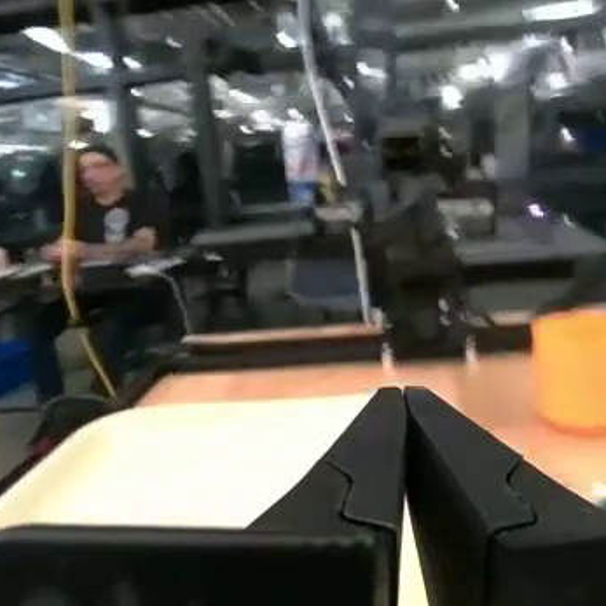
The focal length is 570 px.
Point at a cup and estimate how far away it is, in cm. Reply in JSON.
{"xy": [599, 388], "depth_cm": 48.4}
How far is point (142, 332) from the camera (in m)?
2.17
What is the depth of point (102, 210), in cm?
240.5
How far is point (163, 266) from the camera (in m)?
1.82
